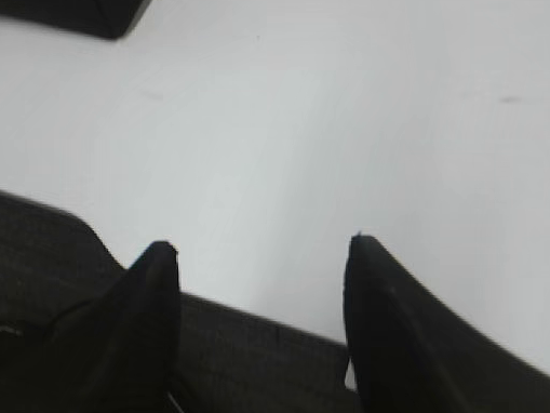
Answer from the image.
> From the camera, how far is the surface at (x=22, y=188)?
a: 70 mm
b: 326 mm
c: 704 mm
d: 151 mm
b
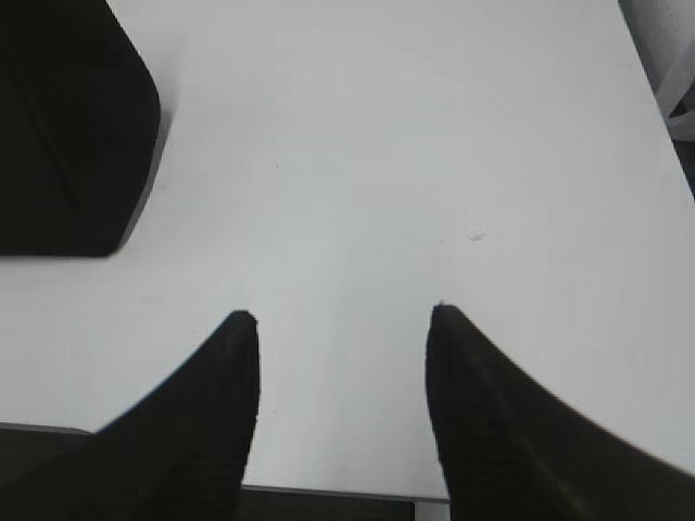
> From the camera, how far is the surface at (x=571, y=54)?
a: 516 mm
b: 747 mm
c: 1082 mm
a
